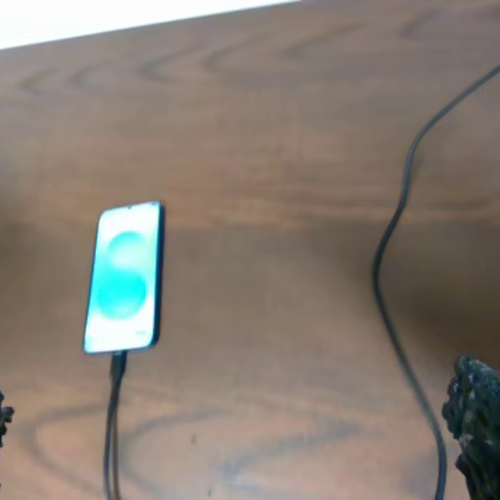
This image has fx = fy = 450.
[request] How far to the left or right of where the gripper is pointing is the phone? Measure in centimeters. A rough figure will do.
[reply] left 9cm
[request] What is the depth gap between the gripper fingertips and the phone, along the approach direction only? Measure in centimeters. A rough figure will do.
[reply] 34cm
